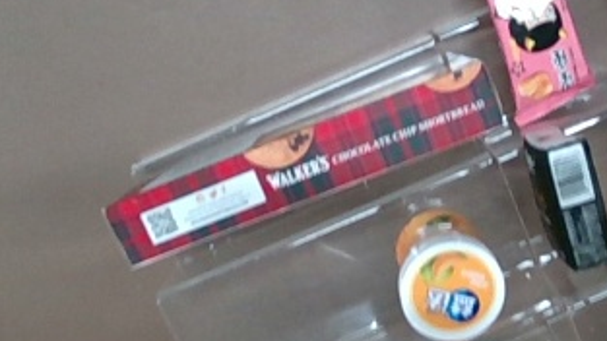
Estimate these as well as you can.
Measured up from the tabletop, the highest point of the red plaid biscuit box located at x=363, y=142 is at 11 cm.
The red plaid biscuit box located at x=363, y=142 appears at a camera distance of 44 cm.
